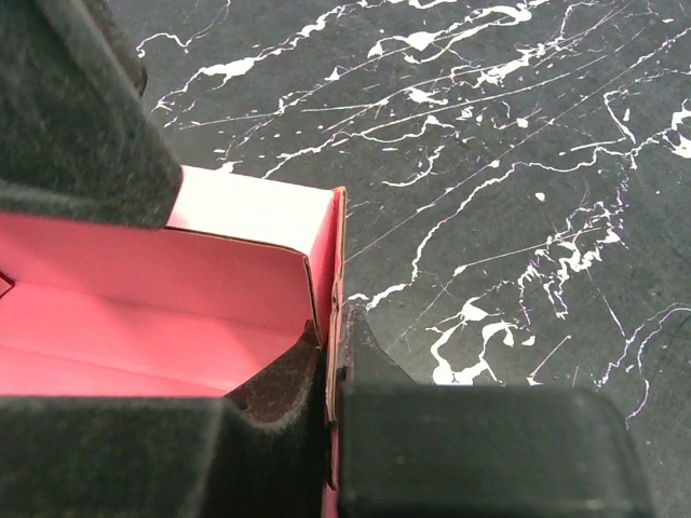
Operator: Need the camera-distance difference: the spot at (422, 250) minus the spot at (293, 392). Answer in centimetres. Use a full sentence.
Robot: Depth-wise, the spot at (422, 250) exceeds the spot at (293, 392) by 11.7 cm.
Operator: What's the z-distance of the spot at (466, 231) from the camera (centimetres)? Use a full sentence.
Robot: The range from the camera to the spot at (466, 231) is 20.5 cm.
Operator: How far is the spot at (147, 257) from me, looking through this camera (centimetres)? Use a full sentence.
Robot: As far as I can tell, the spot at (147, 257) is 12.9 cm from the camera.
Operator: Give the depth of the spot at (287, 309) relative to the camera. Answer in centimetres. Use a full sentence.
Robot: From the viewpoint of this photo, the spot at (287, 309) is 14.2 cm away.
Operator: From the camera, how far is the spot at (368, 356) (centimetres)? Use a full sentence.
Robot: Looking through the camera, the spot at (368, 356) is about 9.8 cm away.
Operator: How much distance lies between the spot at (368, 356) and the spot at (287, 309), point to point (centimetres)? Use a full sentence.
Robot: Measured in 3D, the distance from the spot at (368, 356) to the spot at (287, 309) is 5.0 cm.
